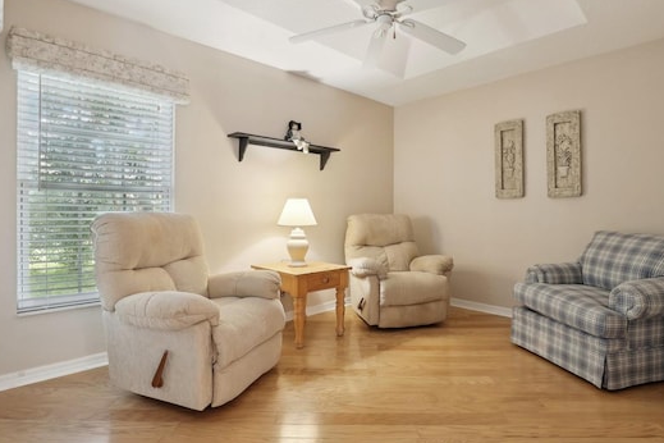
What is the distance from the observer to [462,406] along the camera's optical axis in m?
2.15

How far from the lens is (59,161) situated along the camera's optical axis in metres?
2.68

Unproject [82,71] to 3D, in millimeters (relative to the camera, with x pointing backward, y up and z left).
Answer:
(-2667, 951, 1570)

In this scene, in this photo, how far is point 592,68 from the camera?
3342mm

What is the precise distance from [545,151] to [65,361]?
407 centimetres

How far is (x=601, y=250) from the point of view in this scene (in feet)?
9.85

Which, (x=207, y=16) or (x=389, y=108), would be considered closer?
(x=207, y=16)

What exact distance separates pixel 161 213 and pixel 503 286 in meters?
3.15

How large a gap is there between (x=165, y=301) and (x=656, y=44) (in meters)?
3.88

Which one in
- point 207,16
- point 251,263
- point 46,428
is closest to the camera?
point 46,428

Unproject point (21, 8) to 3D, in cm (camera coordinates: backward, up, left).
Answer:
(-250, 125, 182)

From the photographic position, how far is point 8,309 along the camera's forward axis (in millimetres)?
2501

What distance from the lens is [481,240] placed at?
4.15m

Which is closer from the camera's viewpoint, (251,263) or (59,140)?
(59,140)

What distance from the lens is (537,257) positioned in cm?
372

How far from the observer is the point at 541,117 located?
367cm

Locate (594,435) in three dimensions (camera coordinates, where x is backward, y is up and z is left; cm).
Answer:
(-184, -100, -122)

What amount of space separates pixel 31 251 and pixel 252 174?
5.45 ft

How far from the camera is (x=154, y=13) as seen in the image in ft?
9.34

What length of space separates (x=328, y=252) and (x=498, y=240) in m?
1.73

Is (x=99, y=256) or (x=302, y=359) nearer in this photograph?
(x=99, y=256)

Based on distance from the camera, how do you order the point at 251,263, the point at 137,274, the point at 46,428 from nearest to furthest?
the point at 46,428 → the point at 137,274 → the point at 251,263

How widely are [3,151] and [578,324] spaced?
3562 mm
